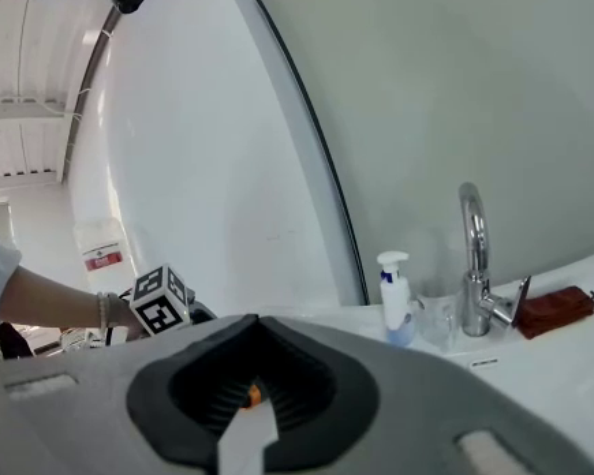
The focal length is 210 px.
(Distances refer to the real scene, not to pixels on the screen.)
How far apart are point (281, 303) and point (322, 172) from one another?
371 mm

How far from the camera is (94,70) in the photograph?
902 mm

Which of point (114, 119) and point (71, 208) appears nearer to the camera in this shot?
point (114, 119)

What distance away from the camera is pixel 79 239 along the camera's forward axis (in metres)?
0.710

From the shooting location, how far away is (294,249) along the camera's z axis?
49.6cm

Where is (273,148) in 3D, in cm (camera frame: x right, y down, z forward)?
(-5.0, -20.9, 45.2)

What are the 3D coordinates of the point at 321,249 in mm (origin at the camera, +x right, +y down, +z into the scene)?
(55, 26, 465)

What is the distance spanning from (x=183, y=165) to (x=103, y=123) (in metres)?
1.167

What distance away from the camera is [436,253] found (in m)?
0.492

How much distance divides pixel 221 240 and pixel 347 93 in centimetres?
56.0

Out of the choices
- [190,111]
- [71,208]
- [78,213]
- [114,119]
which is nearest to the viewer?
[190,111]

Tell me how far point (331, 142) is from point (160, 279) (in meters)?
0.523

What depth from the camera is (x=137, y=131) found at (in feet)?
2.352

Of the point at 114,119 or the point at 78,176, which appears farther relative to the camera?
the point at 78,176

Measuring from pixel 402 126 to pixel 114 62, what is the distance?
172.0 cm

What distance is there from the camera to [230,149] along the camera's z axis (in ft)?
1.665

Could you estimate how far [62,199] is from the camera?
6.632 ft

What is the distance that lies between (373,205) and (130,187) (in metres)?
1.135

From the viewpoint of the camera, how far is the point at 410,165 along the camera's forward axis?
1.553 feet

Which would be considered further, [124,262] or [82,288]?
[82,288]

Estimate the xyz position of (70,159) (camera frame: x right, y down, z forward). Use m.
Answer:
(-3.198, -1.084, 1.715)

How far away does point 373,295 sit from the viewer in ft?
1.909

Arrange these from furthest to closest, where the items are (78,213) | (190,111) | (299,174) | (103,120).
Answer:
(78,213), (103,120), (190,111), (299,174)
